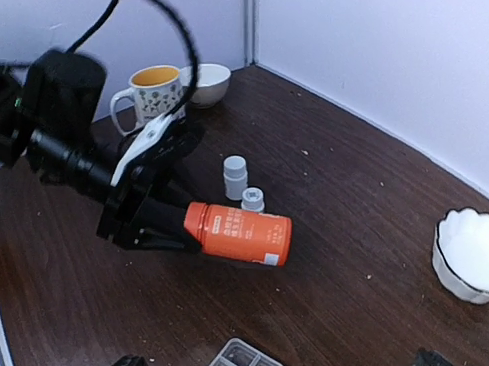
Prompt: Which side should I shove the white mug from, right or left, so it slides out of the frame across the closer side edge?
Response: Right

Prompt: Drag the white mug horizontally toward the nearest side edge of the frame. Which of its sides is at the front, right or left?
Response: Left

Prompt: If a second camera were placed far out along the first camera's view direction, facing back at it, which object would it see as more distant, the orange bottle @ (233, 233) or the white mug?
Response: The orange bottle

